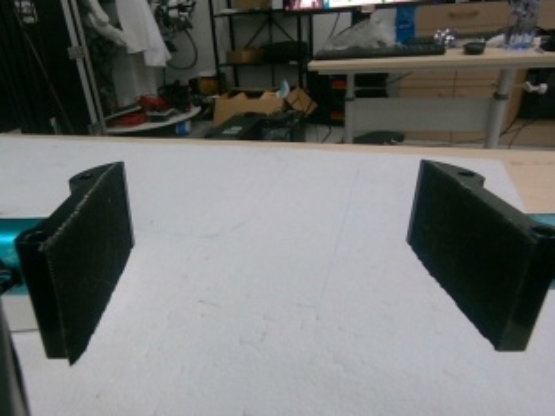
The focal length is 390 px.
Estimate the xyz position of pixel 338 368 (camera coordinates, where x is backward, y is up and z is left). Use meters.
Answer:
(-0.174, -0.071, -0.027)

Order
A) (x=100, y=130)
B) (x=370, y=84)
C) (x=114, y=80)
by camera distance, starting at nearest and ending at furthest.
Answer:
(x=370, y=84), (x=100, y=130), (x=114, y=80)

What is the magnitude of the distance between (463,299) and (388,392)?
0.085m

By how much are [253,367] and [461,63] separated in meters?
1.282

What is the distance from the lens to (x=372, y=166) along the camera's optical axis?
38.5cm

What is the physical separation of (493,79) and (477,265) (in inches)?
90.58

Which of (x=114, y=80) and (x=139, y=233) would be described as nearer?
(x=139, y=233)

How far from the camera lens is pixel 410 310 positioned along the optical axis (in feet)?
0.678

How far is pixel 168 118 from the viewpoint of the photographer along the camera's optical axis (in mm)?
2904

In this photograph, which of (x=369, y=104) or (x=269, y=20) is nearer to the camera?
(x=369, y=104)

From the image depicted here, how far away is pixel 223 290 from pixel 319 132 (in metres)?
2.464

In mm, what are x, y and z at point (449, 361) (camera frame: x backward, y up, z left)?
(-177, -67, -75)

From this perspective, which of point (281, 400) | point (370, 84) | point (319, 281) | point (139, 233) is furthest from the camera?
point (370, 84)

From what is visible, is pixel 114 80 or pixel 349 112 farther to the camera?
pixel 114 80

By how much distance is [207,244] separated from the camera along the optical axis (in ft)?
0.888

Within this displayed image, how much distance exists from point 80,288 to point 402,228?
0.239 metres

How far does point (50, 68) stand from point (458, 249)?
2422mm

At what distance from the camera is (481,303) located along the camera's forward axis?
0.092 metres

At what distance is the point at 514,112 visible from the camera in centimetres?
216.7

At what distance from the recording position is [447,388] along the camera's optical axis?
0.541ft

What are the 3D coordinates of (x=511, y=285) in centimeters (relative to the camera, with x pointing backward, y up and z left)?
(-8.2, -1.6, -4.7)

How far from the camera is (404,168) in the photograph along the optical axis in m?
0.375

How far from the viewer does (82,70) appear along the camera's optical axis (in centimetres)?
230.0
